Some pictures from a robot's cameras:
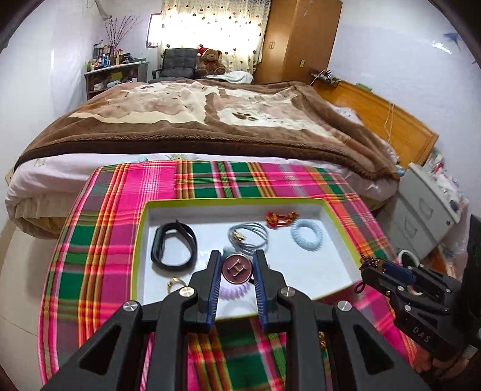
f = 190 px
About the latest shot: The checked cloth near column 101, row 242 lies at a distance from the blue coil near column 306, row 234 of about 29.7 cm.
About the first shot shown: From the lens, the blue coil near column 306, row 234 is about 27.3 cm away.
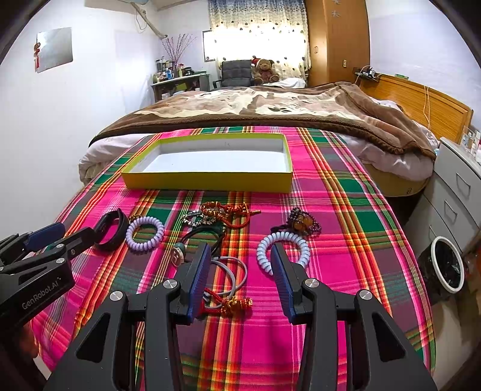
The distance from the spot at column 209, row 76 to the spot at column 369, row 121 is 231.7 cm.
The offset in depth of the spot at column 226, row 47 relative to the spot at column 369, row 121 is 123.0 cm.
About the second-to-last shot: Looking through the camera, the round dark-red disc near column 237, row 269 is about 11.0 cm away.
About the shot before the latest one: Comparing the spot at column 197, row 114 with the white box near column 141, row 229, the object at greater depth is the spot at column 197, row 114.
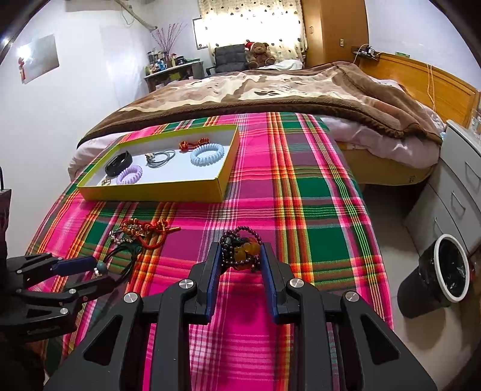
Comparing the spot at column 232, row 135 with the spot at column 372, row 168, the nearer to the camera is the spot at column 232, row 135.
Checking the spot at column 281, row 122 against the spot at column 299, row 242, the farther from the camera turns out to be the spot at column 281, row 122.
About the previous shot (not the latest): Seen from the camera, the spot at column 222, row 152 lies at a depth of 36.2 cm.
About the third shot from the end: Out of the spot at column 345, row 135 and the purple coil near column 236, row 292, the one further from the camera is the spot at column 345, row 135.
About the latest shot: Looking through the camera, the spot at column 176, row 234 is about 18.5 cm away.
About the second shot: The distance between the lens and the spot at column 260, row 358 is 10.3 cm.
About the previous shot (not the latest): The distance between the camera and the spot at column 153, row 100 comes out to 211.2 cm.
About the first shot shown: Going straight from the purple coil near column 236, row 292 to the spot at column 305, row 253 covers 11.7 cm.
